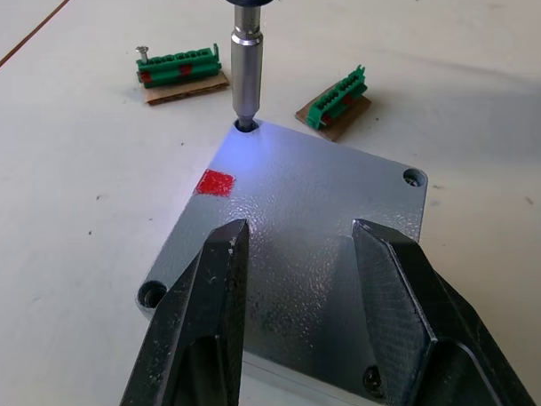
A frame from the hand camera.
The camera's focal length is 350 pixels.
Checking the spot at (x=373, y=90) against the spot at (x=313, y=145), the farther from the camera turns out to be the spot at (x=373, y=90).
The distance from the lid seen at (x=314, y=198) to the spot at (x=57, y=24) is 23.5 cm.
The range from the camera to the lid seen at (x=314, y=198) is 11.6 cm.
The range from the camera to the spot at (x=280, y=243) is 10.5 cm.
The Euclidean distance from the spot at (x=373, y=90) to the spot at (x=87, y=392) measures 22.0 cm.
